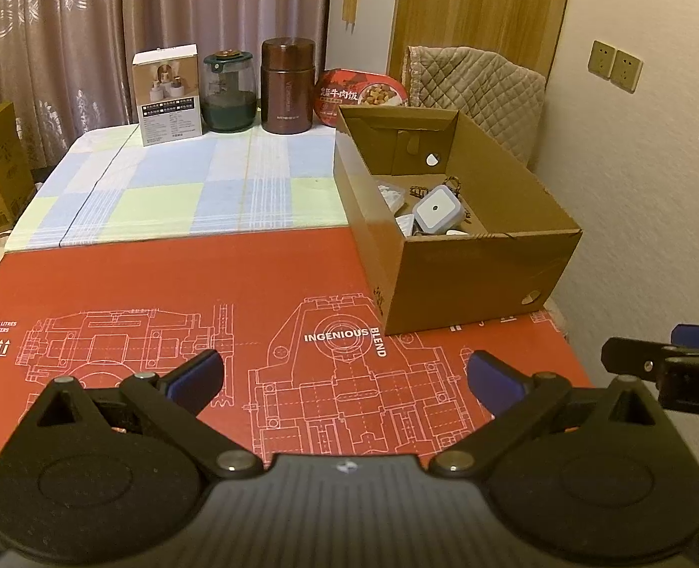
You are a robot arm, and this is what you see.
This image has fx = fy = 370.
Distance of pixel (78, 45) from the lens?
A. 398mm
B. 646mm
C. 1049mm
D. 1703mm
C
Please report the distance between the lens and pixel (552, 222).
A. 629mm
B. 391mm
B
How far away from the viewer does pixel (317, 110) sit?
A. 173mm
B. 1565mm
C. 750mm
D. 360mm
C
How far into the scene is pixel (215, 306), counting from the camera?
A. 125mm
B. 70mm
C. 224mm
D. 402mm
D
